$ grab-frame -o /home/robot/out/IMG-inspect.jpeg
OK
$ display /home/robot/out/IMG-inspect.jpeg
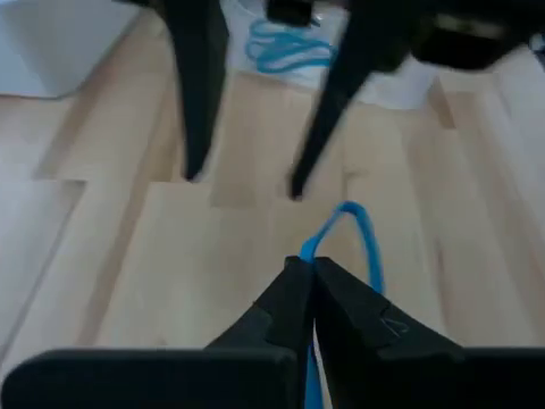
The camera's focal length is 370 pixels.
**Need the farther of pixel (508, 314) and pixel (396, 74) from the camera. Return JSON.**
{"answer": "pixel (396, 74)"}

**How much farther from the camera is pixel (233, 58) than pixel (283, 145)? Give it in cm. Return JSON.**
{"answer_cm": 6.8}

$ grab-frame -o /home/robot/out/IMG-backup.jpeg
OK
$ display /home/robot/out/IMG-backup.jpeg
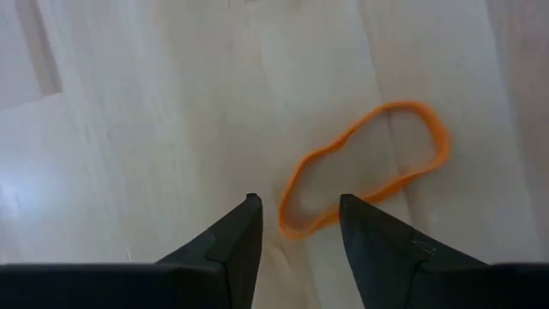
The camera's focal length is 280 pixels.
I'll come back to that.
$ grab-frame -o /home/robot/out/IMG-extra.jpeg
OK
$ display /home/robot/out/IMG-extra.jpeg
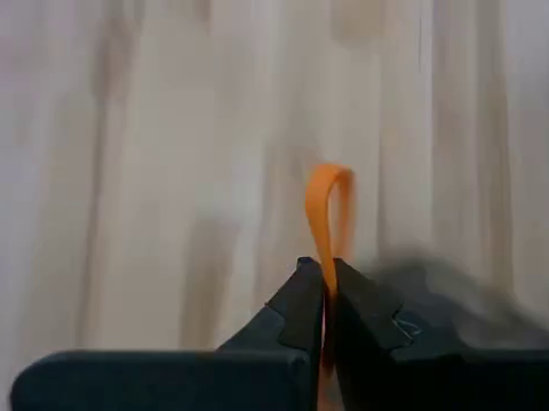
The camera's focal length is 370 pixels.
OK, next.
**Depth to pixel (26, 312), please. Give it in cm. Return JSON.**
{"answer_cm": 20.5}

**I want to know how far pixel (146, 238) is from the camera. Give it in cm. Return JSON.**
{"answer_cm": 22.6}

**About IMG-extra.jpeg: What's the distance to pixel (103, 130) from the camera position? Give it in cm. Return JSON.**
{"answer_cm": 22.8}

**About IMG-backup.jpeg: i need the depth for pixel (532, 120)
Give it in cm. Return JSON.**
{"answer_cm": 10.6}

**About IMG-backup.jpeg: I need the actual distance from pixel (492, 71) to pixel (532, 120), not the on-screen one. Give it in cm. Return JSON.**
{"answer_cm": 2.5}

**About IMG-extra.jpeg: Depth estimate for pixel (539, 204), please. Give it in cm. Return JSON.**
{"answer_cm": 30.6}

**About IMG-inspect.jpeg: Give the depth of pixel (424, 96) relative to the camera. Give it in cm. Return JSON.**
{"answer_cm": 30.0}

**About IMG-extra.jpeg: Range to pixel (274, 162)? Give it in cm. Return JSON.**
{"answer_cm": 25.2}

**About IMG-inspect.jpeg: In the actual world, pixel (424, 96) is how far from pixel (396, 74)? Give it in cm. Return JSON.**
{"answer_cm": 2.9}

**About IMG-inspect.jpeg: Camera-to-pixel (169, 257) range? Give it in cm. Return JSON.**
{"answer_cm": 21.6}

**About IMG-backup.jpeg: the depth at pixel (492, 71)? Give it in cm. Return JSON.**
{"answer_cm": 10.6}

